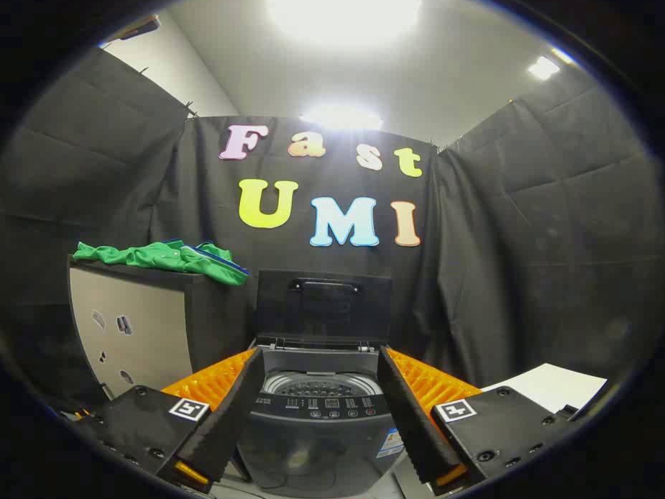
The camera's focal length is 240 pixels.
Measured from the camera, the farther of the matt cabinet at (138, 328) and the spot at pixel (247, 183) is the spot at pixel (247, 183).
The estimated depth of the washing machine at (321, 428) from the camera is 24.6 cm.
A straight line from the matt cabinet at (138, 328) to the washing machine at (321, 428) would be 31.6 cm long.
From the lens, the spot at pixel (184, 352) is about 24.4 cm away.
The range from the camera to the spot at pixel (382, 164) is 136.8 cm.
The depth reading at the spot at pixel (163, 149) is 98.3 cm.
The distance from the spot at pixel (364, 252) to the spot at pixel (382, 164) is 67.0 cm.
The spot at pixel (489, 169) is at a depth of 94.0 cm.
